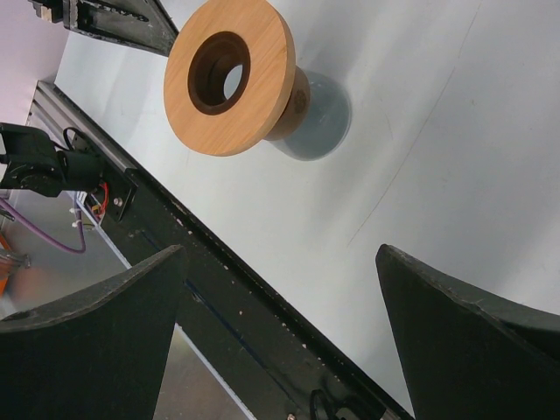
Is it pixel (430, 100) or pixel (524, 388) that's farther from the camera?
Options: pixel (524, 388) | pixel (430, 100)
pixel (430, 100)

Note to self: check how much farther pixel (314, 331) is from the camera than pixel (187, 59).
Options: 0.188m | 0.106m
0.106m

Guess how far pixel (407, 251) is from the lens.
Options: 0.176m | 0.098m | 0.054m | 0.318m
0.318m

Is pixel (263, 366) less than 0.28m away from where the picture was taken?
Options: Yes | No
No

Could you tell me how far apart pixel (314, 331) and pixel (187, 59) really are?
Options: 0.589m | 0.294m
0.294m

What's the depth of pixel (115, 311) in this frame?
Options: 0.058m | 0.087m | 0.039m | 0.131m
0.087m

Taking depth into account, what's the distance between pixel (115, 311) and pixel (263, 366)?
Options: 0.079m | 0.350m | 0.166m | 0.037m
0.350m

